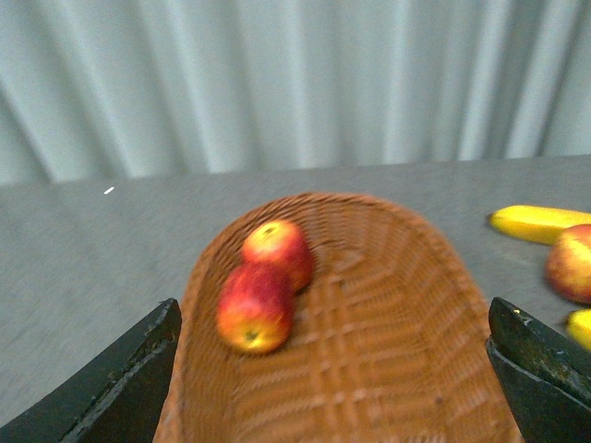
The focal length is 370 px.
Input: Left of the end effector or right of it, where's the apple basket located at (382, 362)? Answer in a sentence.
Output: To line up with the apple basket located at (382, 362), the gripper must shift right.
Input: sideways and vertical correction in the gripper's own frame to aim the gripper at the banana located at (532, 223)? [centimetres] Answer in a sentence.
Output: It's 24.9 cm to the right and 12.6 cm down in the gripper's frame.
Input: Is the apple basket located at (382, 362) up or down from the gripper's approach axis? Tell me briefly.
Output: Move the gripper down.
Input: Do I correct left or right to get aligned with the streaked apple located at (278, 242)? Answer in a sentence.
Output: Relative to my fingers, the streaked apple located at (278, 242) is on my left.
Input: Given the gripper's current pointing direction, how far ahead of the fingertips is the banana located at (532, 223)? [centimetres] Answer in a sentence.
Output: The approach depth from the fingertips to the banana located at (532, 223) is about 26.8 cm.
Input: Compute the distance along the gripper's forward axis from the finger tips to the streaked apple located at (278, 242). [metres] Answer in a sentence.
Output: For the fingertips to be even with the streaked apple located at (278, 242), the arm must advance 0.209 m.
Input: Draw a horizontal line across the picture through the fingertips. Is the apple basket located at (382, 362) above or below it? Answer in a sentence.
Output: The apple basket located at (382, 362) appears below the fingertips in the picture.
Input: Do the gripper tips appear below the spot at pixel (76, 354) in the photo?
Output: No.
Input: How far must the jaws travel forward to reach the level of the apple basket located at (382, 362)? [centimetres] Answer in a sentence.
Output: Counting only the direction the gripper points, the apple basket located at (382, 362) is ahead of the jaw tips by 12.6 cm.
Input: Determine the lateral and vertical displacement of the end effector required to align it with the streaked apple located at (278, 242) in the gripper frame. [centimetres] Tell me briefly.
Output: Move 2.4 cm to the left and 11.2 cm down.
